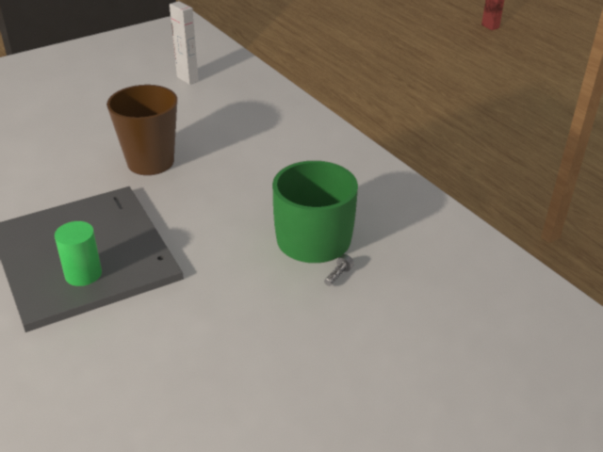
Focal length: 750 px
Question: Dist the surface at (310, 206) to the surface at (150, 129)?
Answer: Roughly 18.6 cm

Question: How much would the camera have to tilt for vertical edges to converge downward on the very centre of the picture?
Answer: Roughly 51°

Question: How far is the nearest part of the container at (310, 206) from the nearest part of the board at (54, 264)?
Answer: Roughly 9.7 cm

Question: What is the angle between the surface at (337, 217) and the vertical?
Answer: Roughly 1°

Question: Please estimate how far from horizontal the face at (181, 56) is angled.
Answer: Roughly 90°

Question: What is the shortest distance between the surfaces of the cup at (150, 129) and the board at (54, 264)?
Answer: Roughly 3.2 cm

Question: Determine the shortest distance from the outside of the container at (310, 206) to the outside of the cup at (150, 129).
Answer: Roughly 14.8 cm

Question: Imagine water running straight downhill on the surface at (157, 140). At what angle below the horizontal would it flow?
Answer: Roughly 82°

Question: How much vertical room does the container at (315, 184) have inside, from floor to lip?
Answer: Roughly 6.2 cm

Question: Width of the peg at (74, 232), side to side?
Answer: Roughly 3.3 cm

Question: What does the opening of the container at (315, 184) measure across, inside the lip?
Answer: Roughly 7.1 cm

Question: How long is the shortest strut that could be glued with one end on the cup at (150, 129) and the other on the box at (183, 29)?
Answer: Roughly 14.6 cm

